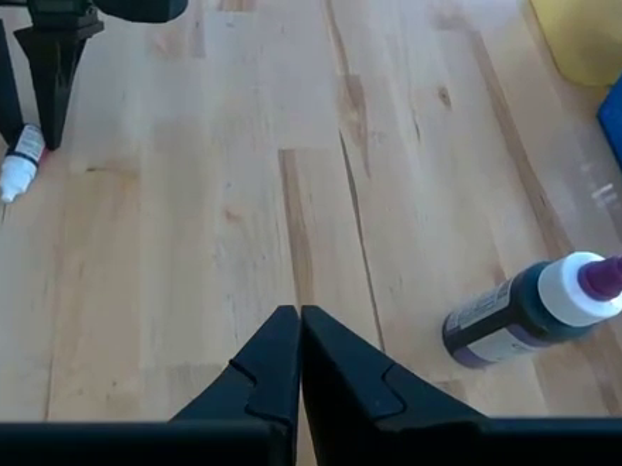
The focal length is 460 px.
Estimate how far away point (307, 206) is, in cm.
28.8
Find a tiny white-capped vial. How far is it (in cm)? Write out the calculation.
Position in the image: (23, 157)
Opposite edges: (5, 202), (36, 126)
Size in pixels = √((36 − 5)² + (202 − 126)²) = 82 px
Actual size ≈ 5.0 cm
Distance from the camera = focal length × actual size ÷ size in pixels = 460 × 5.0 ÷ 82 = 28.0 cm
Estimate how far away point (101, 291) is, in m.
0.254
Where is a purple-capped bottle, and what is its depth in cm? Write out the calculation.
Position in the image: (544, 308)
Opposite edges: (538, 263), (563, 341)
Size in pixels = √((563 − 538)² + (341 − 263)²) = 82 px
Actual size ≈ 3.4 cm
Distance from the camera = focal length × actual size ÷ size in pixels = 460 × 3.4 ÷ 82 = 19.1 cm
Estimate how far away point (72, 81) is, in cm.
28.1
